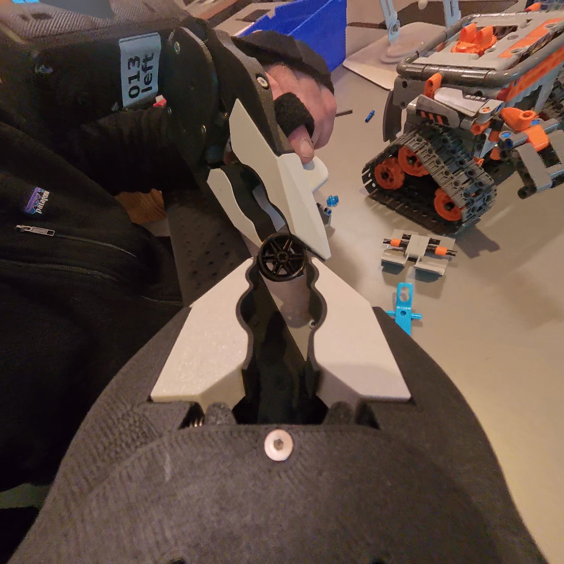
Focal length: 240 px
So how far away from us is the surface at (486, 229) in this picture?
8.8 in or so.

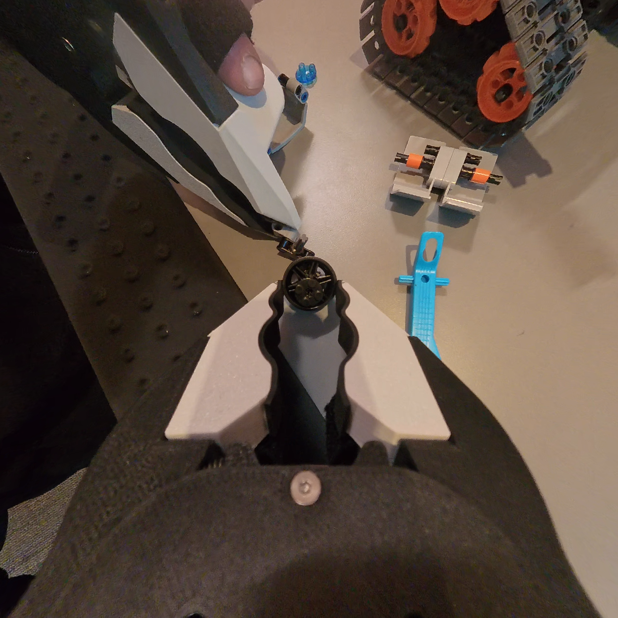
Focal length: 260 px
So how far away from us is the surface at (292, 296) in this picture?
5.7 in or so.

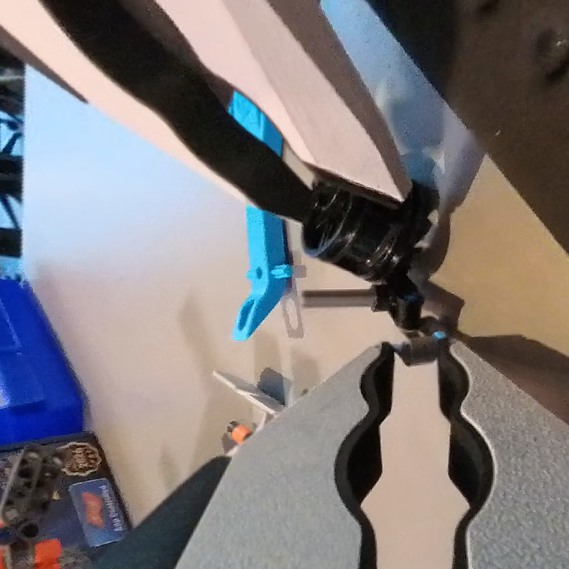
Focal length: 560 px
So how far away from us is the surface at (518, 301) in this picture?
5.2 in or so.

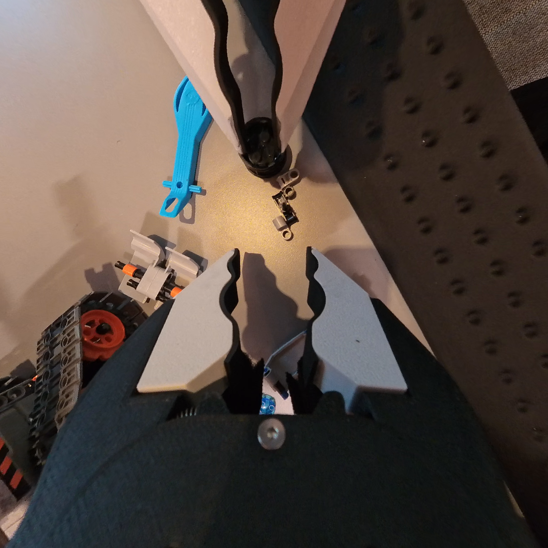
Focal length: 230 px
So how far away from us is the surface at (522, 427) in this picture?
5.7 in or so.

